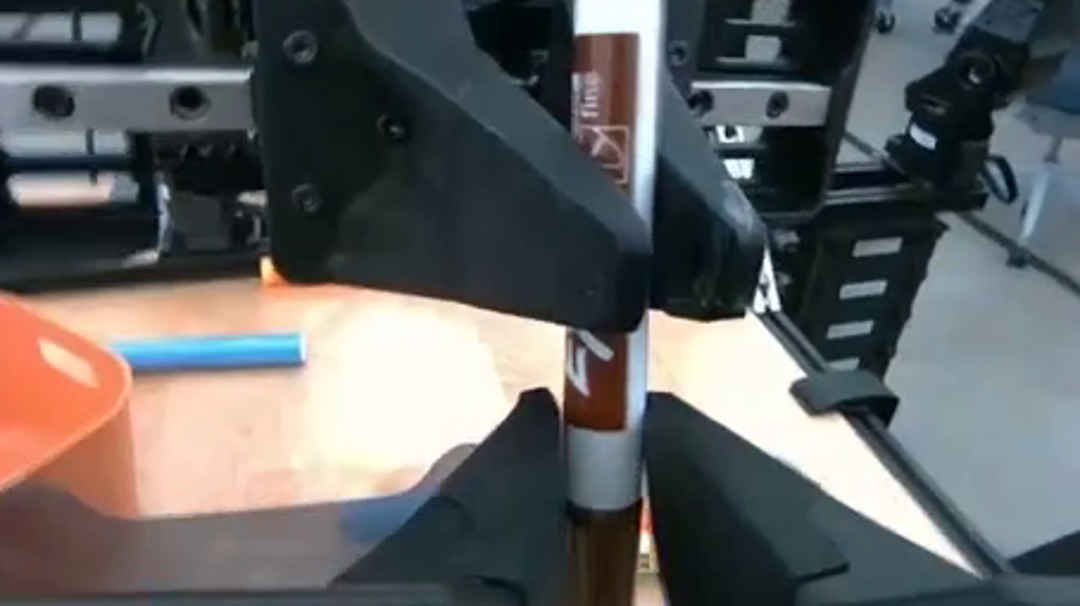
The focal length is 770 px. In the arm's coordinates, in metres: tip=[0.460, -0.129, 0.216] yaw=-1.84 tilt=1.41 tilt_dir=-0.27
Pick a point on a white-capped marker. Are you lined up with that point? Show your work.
White-capped marker: at (610, 89)
Going straight down, the gripper lands at: (593, 420)
Gap right in the image ≈ -0.001 m
Gap up in the image ≈ 0.003 m
Image right, in the arm's axes = (cos(yaw), sin(yaw)) = (cos(-1.84), sin(-1.84)) = (-0.266, -0.964)
Image up, in the arm's axes = (-sin(yaw), cos(yaw)) = (0.964, -0.266)
Move = gap right × image right + gap up × image up = -0.001 × (-0.266, -0.964) + 0.003 × (0.964, -0.266) = (0.003, 0.000) m
New position = tip + move = (0.460, -0.129) + (0.003, 0.000) = (0.463, -0.129) m
Distance to move = √(0.003² + 0.000²) = 0.003 m
Lined up (within 0.02 m)? 0.003 < 0.02, so yes
